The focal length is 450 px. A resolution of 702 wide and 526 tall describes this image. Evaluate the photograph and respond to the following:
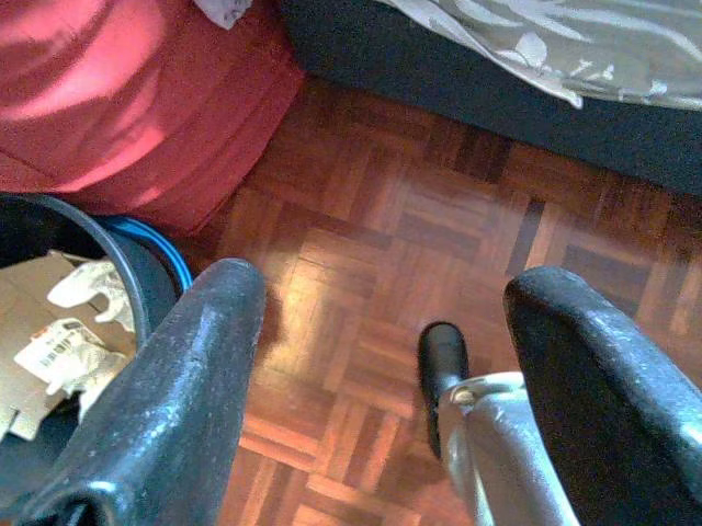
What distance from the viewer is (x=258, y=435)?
663mm

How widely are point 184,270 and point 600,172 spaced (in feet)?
1.99

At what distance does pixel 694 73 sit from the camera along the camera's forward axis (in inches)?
14.96

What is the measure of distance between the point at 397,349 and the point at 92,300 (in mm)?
406

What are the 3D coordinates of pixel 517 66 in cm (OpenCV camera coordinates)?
(16.7, -19.7, 44.4)

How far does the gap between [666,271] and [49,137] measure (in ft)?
2.54

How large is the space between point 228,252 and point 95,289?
0.846 ft

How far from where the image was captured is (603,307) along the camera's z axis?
76 mm

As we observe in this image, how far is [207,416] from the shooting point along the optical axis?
0.205ft

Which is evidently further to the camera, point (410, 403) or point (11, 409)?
point (410, 403)

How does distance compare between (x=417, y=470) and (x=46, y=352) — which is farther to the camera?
(x=417, y=470)

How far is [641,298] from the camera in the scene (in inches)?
25.46

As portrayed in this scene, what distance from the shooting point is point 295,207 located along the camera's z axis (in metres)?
0.68

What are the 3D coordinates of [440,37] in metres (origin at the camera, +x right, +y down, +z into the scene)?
(0.091, -0.230, 0.452)

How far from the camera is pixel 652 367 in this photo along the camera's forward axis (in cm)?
6.3

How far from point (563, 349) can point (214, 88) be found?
1.672 ft

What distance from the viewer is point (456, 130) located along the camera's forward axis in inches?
26.66

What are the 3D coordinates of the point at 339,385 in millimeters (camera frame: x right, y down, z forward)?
(-19, 187, 662)

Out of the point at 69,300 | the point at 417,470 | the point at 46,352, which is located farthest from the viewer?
the point at 417,470

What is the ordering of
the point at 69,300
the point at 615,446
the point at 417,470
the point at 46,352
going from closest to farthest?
the point at 615,446, the point at 69,300, the point at 46,352, the point at 417,470

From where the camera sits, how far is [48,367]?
512mm

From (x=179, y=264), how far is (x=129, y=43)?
220 millimetres

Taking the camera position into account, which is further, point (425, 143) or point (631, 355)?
point (425, 143)
